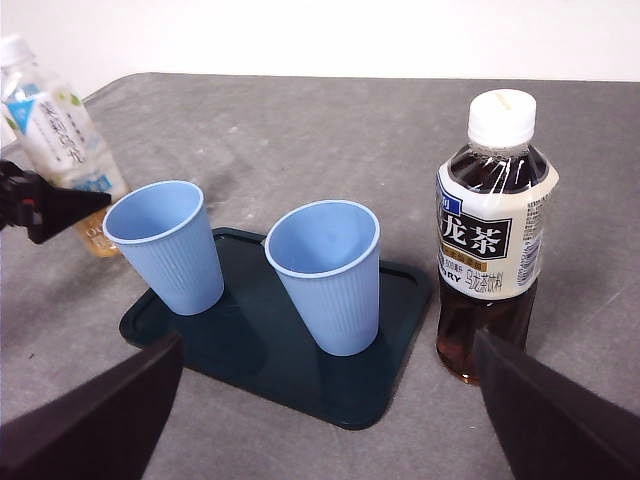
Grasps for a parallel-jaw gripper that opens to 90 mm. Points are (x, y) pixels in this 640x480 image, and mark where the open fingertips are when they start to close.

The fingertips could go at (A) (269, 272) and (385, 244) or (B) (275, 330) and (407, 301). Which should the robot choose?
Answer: A

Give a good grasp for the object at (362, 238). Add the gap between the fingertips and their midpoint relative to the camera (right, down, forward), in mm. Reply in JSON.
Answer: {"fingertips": [[270, 276], [387, 249]], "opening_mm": 90, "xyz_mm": [0, 18, 336]}

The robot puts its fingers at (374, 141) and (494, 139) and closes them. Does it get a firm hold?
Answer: No

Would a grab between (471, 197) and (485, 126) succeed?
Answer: Yes

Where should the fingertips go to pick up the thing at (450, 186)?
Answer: [[432, 163], [572, 163]]

